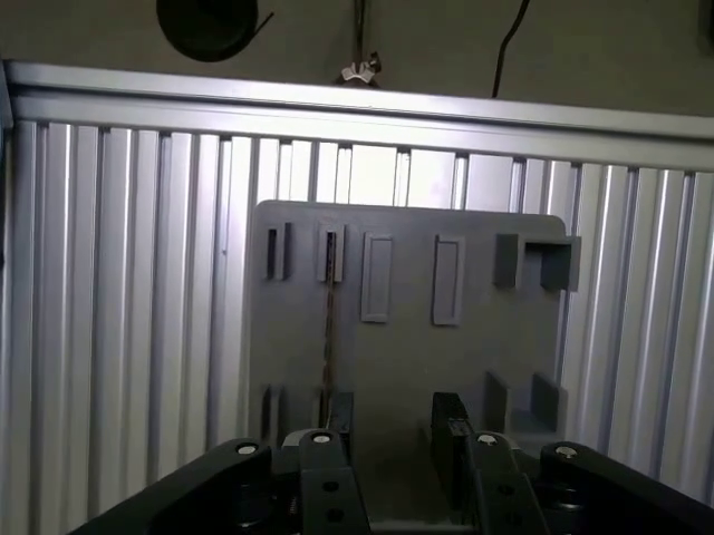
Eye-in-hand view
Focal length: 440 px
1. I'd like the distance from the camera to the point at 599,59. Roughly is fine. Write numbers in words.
One hundred nine centimetres.
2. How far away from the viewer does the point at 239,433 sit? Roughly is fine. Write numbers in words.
Thirty centimetres.
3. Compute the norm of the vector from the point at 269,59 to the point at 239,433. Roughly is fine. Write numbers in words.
Ninety-seven centimetres.
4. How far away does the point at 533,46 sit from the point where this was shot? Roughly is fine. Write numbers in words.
One hundred eight centimetres.
